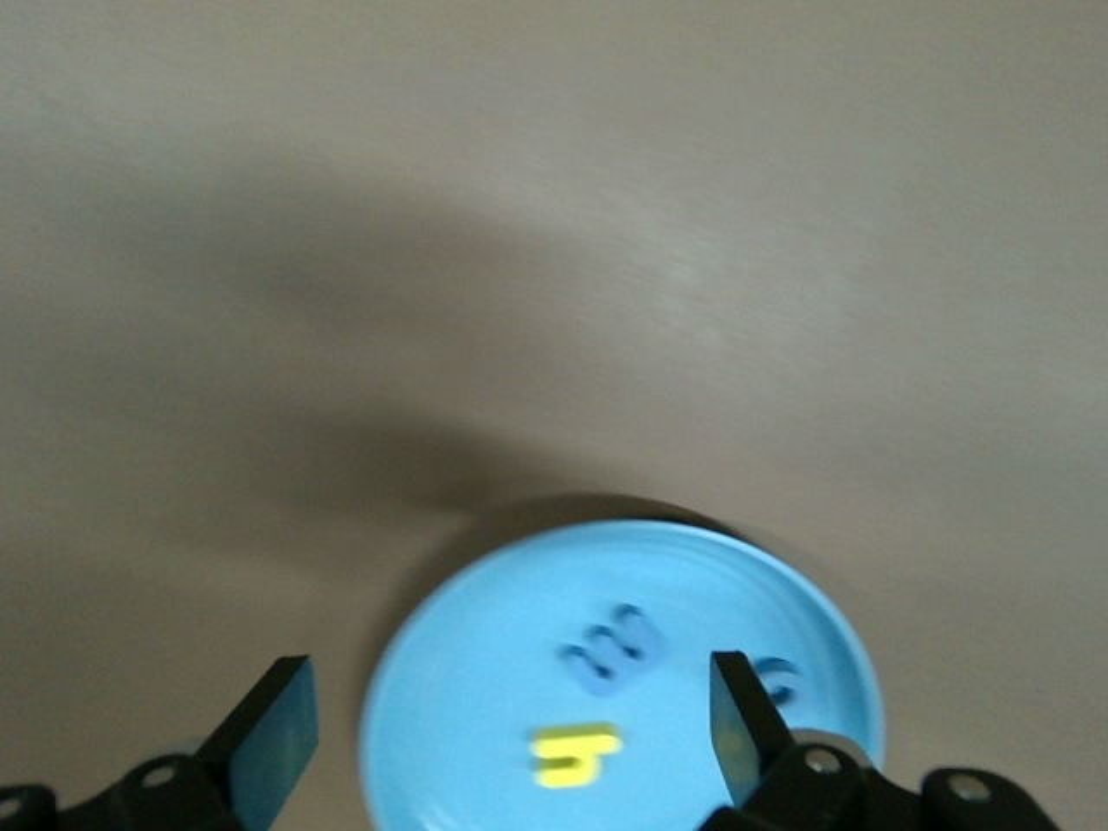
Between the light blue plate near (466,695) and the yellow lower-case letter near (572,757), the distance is 5.1 cm.
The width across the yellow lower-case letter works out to 3.3 cm.
